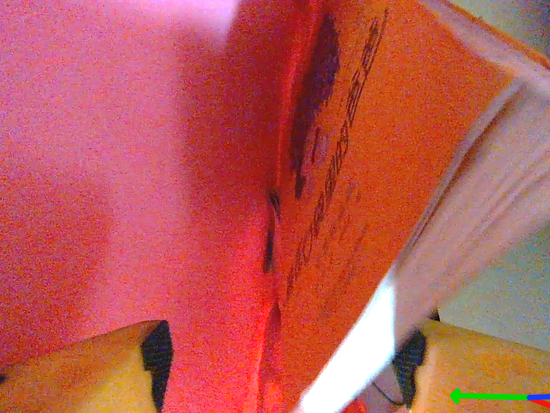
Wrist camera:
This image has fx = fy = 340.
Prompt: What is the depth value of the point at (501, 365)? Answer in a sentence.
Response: The depth is 6.7 cm.

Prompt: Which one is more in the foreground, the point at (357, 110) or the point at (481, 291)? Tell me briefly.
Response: Going with the point at (357, 110).

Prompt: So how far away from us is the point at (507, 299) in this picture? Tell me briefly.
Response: 18.0 cm, roughly.

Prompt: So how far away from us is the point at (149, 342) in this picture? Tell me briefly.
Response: Somewhere near 8.3 cm.

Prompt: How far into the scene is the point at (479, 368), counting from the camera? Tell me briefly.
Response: Roughly 6.3 cm.

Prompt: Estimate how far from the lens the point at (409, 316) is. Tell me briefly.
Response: About 7.8 cm.

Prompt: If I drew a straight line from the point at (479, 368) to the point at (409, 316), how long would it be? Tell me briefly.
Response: Straight line: 1.7 cm.

